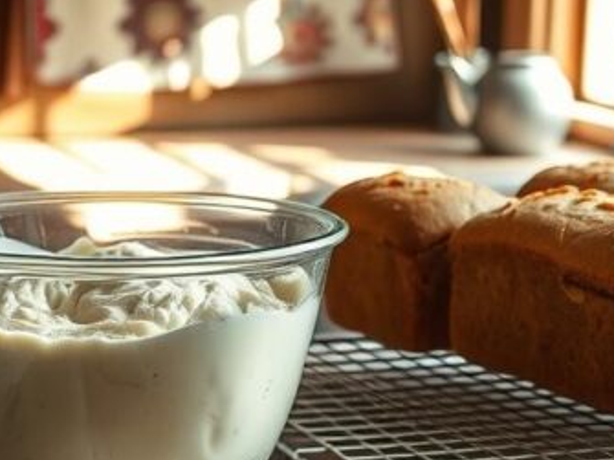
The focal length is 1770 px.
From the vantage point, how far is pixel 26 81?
3.11 meters

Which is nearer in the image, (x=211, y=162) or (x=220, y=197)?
(x=220, y=197)

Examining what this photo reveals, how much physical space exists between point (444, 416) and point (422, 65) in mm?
2111

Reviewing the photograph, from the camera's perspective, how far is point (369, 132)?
3268mm

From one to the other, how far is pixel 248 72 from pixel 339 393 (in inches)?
73.5

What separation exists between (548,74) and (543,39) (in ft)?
1.12

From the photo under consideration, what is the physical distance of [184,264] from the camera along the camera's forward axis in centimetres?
106

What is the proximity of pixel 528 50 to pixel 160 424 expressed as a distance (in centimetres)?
233

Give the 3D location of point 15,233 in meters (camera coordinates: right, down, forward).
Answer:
(-0.21, 0.00, 1.29)

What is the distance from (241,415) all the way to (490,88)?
6.24 feet

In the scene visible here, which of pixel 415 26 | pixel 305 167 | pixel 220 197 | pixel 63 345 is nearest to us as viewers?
pixel 63 345

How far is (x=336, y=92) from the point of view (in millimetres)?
3362

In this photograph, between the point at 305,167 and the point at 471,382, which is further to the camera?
the point at 305,167

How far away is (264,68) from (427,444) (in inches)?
79.2

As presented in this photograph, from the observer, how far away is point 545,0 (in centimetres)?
327

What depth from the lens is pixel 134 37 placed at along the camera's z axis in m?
3.16

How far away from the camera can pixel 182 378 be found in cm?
109

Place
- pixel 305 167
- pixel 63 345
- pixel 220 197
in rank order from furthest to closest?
pixel 305 167, pixel 220 197, pixel 63 345

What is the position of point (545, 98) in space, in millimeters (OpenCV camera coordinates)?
(385, -215, 2947)

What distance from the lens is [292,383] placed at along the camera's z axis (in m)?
1.16

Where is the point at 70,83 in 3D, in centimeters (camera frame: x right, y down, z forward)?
(-42, -26, 313)

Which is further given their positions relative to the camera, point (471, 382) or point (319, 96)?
point (319, 96)

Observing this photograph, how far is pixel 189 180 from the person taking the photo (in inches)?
109
